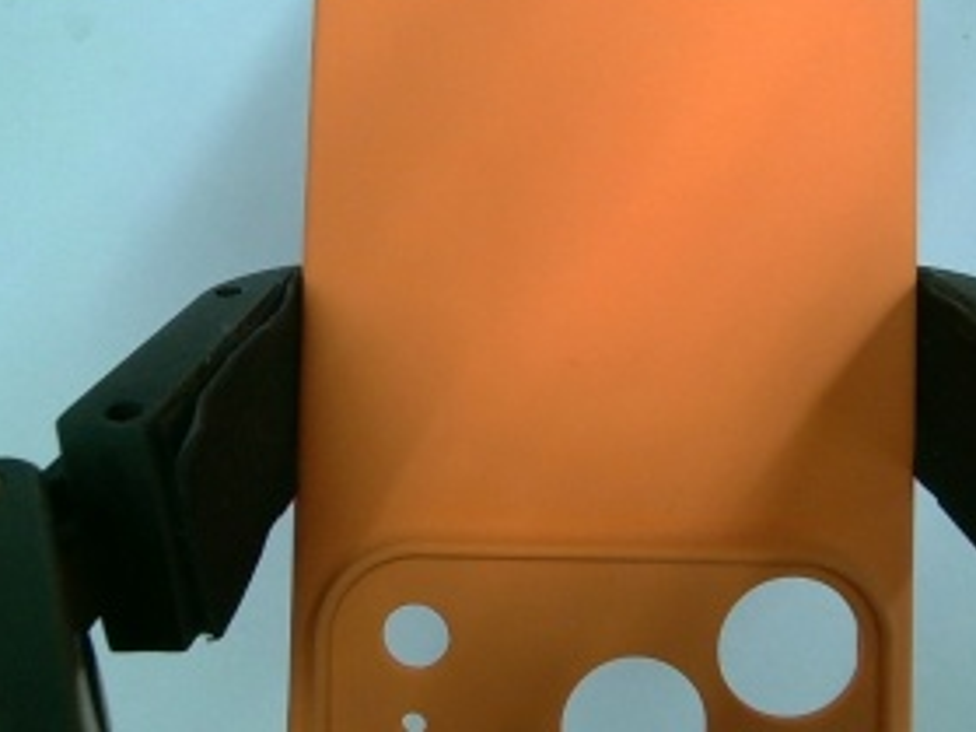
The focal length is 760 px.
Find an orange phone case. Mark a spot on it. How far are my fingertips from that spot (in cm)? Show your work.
Where the fingertips would meet: at (625, 355), depth: about 11.2 cm
Orange phone case: at (610, 239), depth: about 8.4 cm
Forward = object depth - fingertip depth = 8.4 - 11.2 = -2.8 cm
Right of the fingertips: about -0.4 cm
Down from the fingertips: about -1.4 cm
Straight-line distance = sqrt(forward^2 + right^2 + down^2) = sqrt((-2.8)^2 + (-0.4)^2 + (-1.4)^2) = 3.2 cm
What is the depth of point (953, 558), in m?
0.198
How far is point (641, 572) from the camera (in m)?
0.081
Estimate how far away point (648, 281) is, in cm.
8.3
